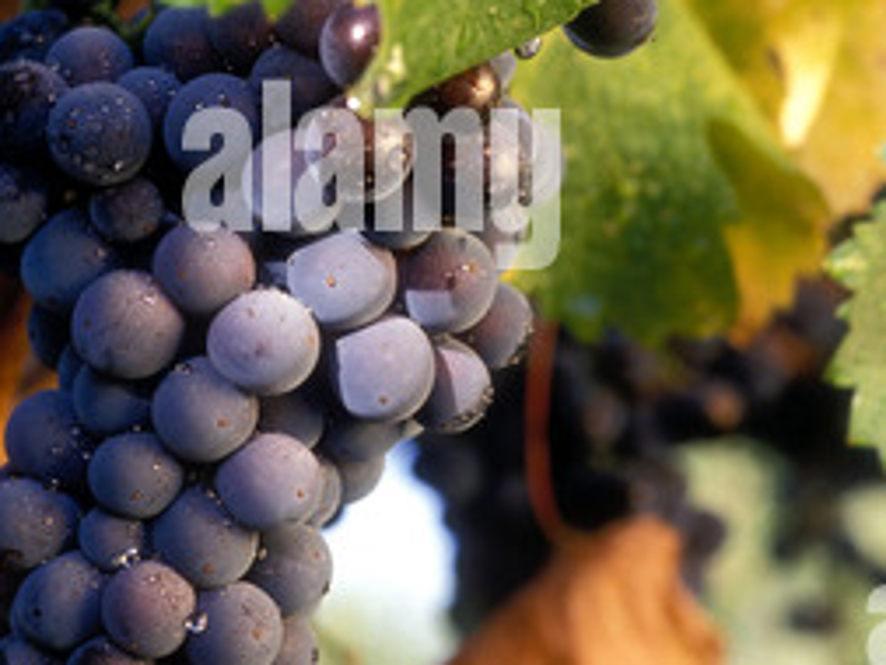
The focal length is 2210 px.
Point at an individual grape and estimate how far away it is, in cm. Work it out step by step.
Pixel: (204, 414)
Edges: (162, 383), (243, 442)
Apparent size = √((243 - 162)² + (442 - 383)²) = 100 px
Physical size ≈ 1.4 cm
Depth = focal length · physical size / apparent size = 2210 · 1.4 / 100 = 30.9 cm
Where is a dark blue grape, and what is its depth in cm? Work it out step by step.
Pixel: (127, 327)
Edges: (85, 292), (169, 365)
Apparent size = √((169 - 85)² + (365 - 292)²) = 111 px
Physical size ≈ 1.5 cm
Depth = focal length · physical size / apparent size = 2210 · 1.5 / 111 = 29.9 cm
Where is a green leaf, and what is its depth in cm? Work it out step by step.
Pixel: (667, 190)
Edges: (625, 61), (716, 330)
Apparent size = √((716 - 625)² + (330 - 61)²) = 284 px
Physical size ≈ 5.5 cm
Depth = focal length · physical size / apparent size = 2210 · 5.5 / 284 = 42.8 cm
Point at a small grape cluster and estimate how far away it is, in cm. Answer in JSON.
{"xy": [176, 390], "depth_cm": 30.1}
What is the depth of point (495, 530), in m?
0.546
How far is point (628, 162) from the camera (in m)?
0.427
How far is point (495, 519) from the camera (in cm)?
54.5
